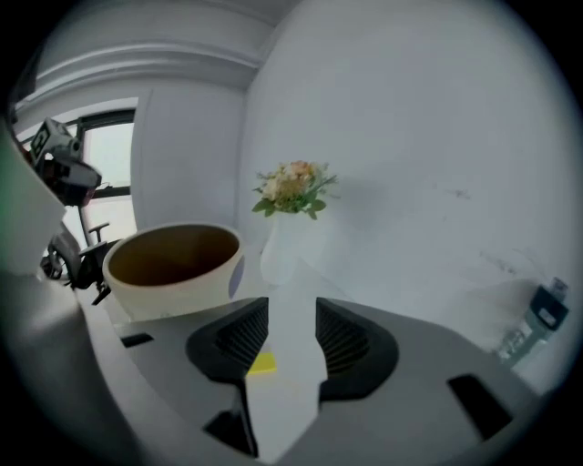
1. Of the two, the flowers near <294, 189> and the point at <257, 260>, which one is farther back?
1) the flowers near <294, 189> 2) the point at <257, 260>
2)
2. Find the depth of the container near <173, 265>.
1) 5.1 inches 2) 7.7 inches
2)
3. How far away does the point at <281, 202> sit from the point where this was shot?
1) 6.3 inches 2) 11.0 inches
2)
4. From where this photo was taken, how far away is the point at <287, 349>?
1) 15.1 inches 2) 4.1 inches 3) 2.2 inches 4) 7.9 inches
4)
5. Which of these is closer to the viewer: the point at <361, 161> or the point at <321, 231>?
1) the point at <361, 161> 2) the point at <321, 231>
1)
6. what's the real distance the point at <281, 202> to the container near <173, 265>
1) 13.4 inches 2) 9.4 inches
2)
